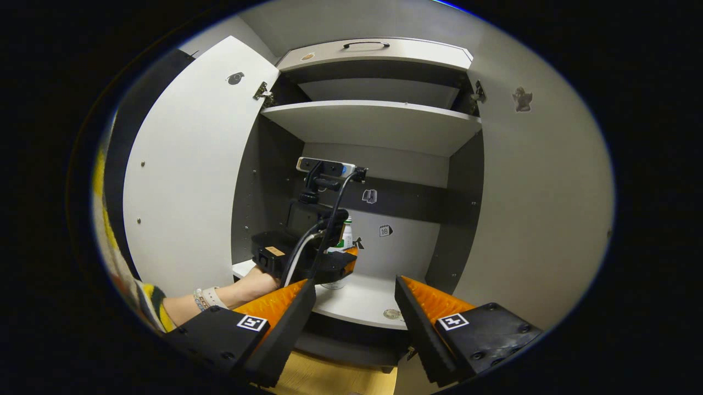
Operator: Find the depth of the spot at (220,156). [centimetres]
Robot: 26.5
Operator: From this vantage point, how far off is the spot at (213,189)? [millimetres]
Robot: 267
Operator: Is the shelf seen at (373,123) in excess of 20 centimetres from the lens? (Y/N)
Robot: Y.
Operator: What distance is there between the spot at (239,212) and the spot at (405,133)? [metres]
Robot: 0.448
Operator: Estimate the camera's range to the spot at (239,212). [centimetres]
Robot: 35.5
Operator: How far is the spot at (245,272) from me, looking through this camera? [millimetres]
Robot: 341
